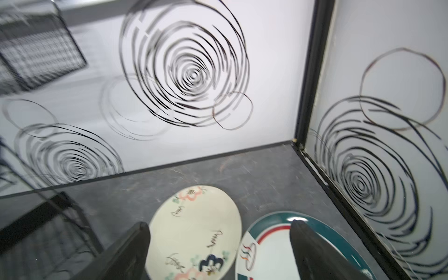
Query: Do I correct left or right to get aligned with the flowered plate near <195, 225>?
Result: My answer: left.
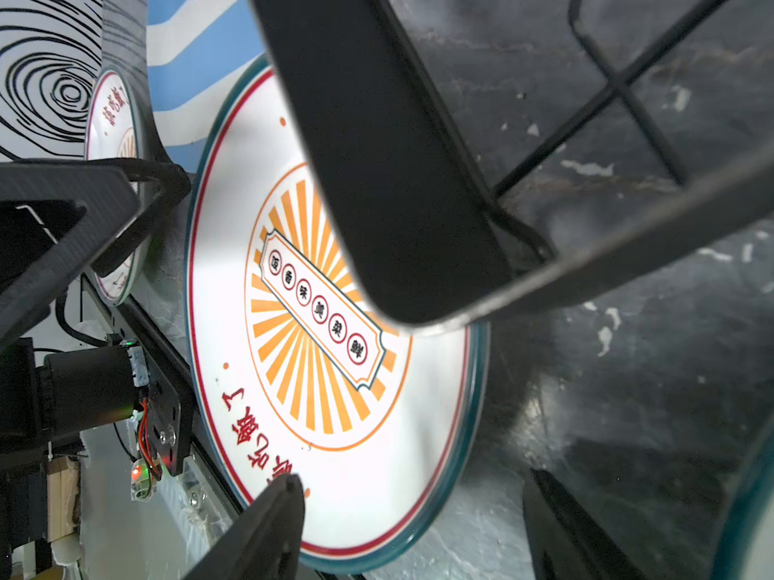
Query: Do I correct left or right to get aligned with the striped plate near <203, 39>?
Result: My answer: left.
